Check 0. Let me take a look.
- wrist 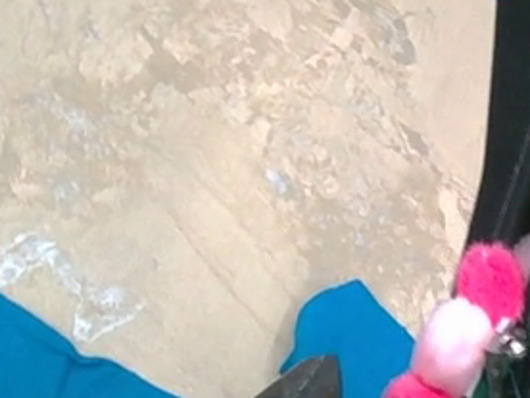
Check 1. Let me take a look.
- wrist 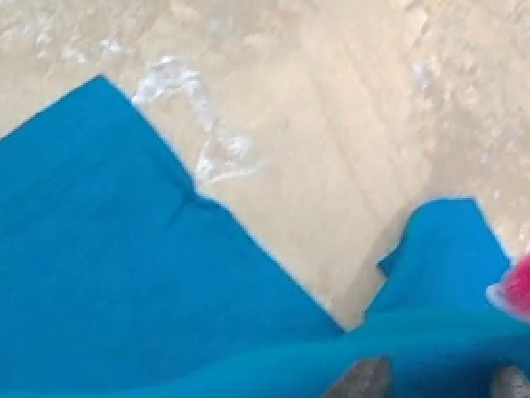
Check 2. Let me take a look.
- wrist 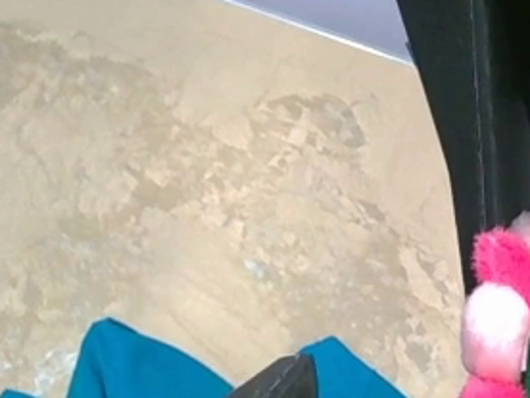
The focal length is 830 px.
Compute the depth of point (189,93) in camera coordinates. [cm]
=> 62.1 cm.
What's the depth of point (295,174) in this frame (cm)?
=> 58.6 cm.
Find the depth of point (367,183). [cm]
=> 59.1 cm.
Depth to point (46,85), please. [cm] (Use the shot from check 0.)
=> 43.2 cm.
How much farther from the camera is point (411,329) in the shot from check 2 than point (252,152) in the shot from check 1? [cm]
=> 15.1 cm.
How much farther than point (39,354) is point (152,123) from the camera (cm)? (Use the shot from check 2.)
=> 12.4 cm.
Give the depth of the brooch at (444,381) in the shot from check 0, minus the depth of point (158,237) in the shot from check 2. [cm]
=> -39.8 cm.
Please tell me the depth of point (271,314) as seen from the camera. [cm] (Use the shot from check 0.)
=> 39.9 cm.
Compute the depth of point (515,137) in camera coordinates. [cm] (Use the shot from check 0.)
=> 14.5 cm.
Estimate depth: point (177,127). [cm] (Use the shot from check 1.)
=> 35.2 cm.
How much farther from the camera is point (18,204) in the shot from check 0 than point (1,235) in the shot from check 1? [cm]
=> 8.1 cm.
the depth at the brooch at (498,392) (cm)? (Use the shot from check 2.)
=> 13.5 cm.
